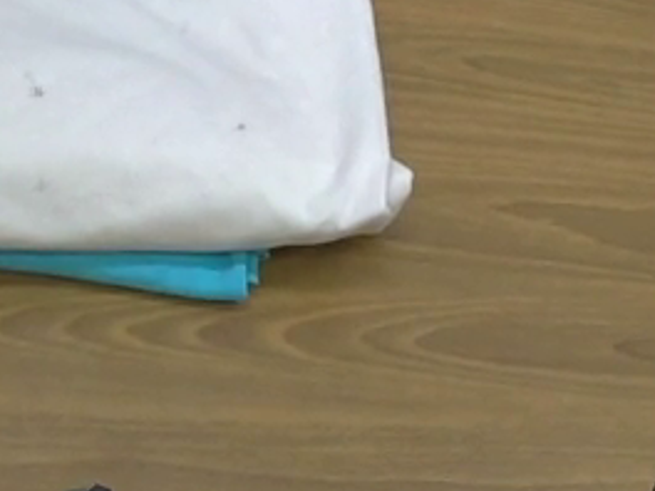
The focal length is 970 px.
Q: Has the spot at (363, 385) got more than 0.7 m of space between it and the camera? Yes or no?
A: no
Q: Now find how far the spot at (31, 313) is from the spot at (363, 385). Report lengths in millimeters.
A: My estimate is 135 mm.
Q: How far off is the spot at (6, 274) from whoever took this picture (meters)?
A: I'd say 0.402 m.
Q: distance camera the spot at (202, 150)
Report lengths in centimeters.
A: 39.0 cm.
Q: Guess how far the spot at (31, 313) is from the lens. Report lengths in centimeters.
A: 39.4 cm, roughly.
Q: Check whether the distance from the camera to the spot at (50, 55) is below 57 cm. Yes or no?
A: yes
